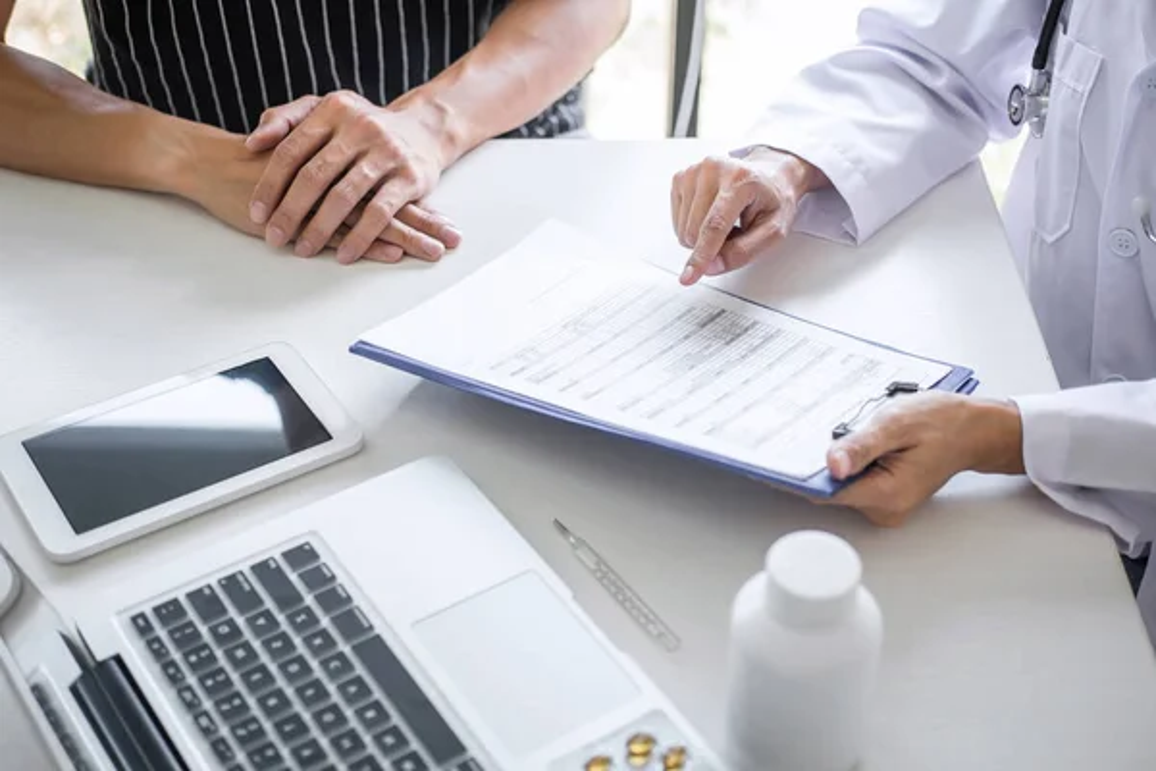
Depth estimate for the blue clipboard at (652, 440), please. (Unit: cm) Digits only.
105.8
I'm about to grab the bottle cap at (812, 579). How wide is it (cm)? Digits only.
4.4
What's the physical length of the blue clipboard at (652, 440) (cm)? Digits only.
32.3
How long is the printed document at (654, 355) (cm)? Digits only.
32.4
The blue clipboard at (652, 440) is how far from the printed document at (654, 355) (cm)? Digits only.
9.0
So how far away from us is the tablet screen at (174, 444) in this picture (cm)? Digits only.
110.1
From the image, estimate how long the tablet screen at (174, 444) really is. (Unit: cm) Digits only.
15.0
